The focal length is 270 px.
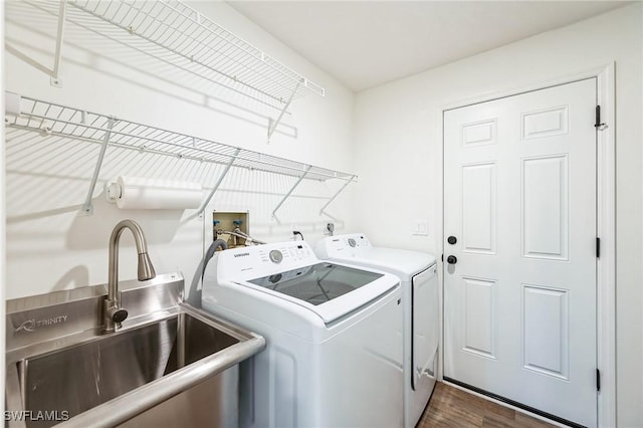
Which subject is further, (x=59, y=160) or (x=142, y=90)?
(x=142, y=90)

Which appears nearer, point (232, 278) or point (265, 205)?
point (232, 278)

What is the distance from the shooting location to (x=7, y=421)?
62 centimetres

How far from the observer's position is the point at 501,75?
6.54 feet

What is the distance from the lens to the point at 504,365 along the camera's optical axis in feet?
6.50

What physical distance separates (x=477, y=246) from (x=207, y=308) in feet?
6.34

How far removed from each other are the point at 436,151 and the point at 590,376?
70.5 inches

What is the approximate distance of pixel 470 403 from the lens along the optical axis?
6.51 feet

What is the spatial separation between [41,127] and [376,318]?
1.49 metres

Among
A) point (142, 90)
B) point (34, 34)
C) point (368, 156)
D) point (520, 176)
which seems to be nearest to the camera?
point (34, 34)

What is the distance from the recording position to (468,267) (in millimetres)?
2129

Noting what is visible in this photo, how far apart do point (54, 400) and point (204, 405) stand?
512mm

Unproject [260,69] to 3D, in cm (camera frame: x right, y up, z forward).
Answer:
(-39, 92, 173)

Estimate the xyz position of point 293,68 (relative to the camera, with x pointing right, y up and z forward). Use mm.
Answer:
(-206, 1081, 2029)

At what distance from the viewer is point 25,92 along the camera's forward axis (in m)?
0.97

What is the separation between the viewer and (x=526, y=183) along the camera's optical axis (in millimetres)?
1908

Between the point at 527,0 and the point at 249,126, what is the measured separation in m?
1.77

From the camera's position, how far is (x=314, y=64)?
2.23m

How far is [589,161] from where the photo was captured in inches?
67.6

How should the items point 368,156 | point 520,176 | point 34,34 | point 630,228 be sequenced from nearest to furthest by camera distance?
point 34,34 < point 630,228 < point 520,176 < point 368,156

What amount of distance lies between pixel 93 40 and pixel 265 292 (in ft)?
4.12

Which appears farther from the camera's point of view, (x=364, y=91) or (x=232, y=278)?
(x=364, y=91)

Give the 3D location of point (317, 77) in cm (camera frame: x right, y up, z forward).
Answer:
(-3, 113, 227)
